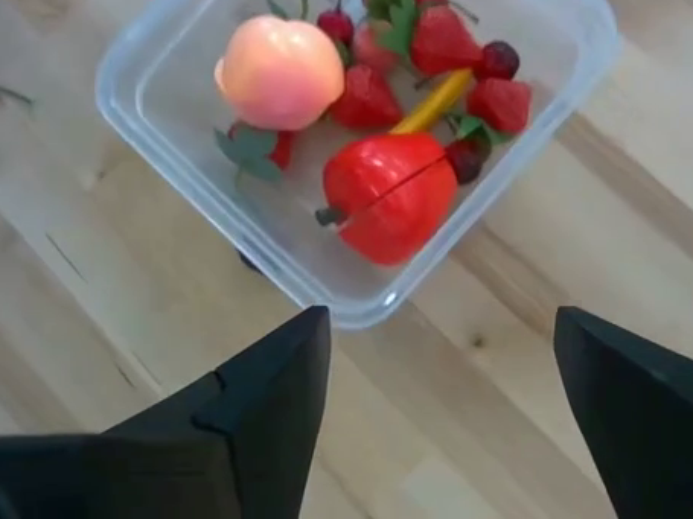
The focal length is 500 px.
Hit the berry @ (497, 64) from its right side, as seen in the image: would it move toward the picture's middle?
yes
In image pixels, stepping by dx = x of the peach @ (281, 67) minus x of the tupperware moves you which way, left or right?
left
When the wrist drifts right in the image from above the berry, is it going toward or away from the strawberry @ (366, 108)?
away from
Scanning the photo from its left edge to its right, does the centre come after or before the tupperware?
before
